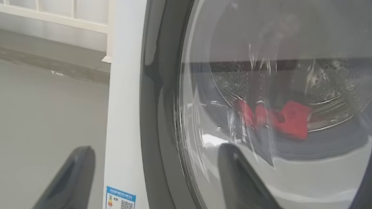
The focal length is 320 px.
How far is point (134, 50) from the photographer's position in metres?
0.480

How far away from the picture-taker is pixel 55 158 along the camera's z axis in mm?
866

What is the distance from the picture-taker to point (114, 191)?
63.1 cm

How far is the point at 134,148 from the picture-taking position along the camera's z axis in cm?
56.8
